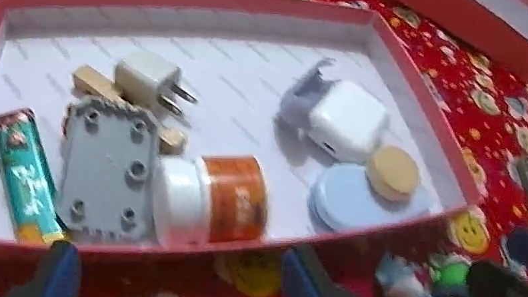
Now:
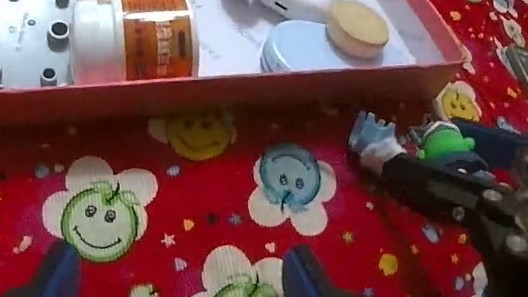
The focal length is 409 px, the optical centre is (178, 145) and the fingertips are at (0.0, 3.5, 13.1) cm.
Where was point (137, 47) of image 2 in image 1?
[220, 215]
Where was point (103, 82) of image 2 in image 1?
[189, 244]
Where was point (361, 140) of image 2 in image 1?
[389, 279]
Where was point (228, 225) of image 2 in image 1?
out of view
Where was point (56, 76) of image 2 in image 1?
[135, 216]
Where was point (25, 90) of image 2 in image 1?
[116, 246]
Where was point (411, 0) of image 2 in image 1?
[439, 134]
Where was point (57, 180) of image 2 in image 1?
out of view
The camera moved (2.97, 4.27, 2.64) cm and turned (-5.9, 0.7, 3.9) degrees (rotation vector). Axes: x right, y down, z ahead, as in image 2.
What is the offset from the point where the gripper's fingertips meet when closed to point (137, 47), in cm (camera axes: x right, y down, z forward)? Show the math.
Match in image 1: (220, 215)
Lens distortion: small
Without the rotation = (220, 215) rotated by (5.9, -0.7, -3.9) degrees = (218, 169)
Parallax in y = 169 − 47 = 122 px
Pixels from centre = 169 − 145 = 24 px
Depth = (focal length × move down − pixels from centre × move ahead) ÷ parallax = (409 × 4.27 − 24 × 2.64) ÷ 122 = (1746.43 − 63.36) ÷ 122 = 1683.07 ÷ 122 = 13.8 cm
Right of the camera = (x − centre x) × depth ÷ focal length = (137 − 178) × 13.8 ÷ 409 = -1.4 cm
Down from the camera = (y − centre y) × depth ÷ focal length = (47 − 145) × 13.8 ÷ 409 = -3.3 cm
Offset = (right, down, depth) − fingertips = (-1.4, -3.3, 13.8) − (0.0, 3.5, 13.1) = (-1.4, -6.8, 0.7) cm
Is that point where the fingertips would close? no
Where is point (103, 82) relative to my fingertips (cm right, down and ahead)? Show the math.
Match in image 1: (189, 244)
Lens distortion: small
Without the rotation = (189, 244) rotated by (5.9, -0.7, -3.9) degrees = (189, 200)
Parallax in y = 200 − 82 = 118 px
Pixels from centre = 200 − 145 = 55 px
Depth = (focal length × move down − pixels from centre × move ahead) ÷ parallax = (409 × 4.27 − 55 × 2.64) ÷ 118 = (1746.43 − 145.2) ÷ 118 = 1601.23 ÷ 118 = 13.6 cm
Right of the camera = (x − centre x) × depth ÷ focal length = (103 − 178) × 13.6 ÷ 409 = -2.5 cm
Down from the camera = (y − centre y) × depth ÷ focal length = (82 − 145) × 13.6 ÷ 409 = -2.1 cm
Offset = (right, down, depth) − fingertips = (-2.5, -2.1, 13.6) − (0.0, 3.5, 13.1) = (-2.5, -5.6, 0.5) cm
Is that point where the fingertips would close? no
